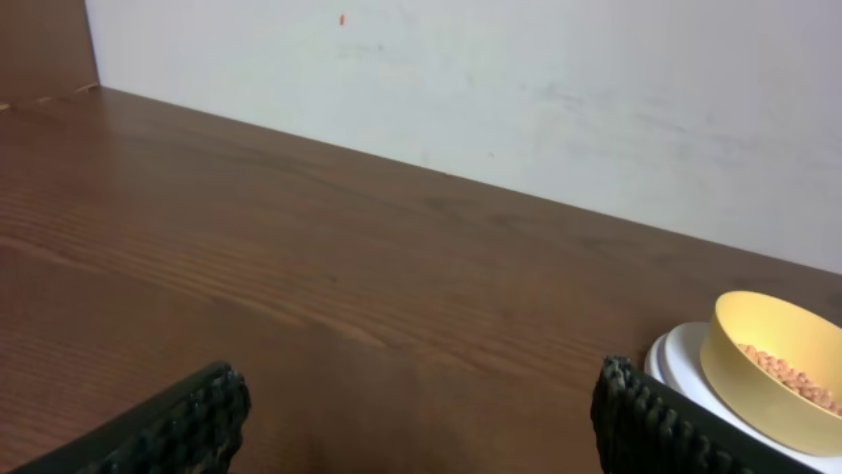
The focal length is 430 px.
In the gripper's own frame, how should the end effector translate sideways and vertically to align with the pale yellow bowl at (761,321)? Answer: 27 cm right, 13 cm down
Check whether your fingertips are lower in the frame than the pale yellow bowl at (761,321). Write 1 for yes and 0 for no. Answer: 1
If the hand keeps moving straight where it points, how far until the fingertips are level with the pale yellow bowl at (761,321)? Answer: Roughly 20 cm
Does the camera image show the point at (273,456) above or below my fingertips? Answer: Below
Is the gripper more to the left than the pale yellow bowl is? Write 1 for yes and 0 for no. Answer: 1
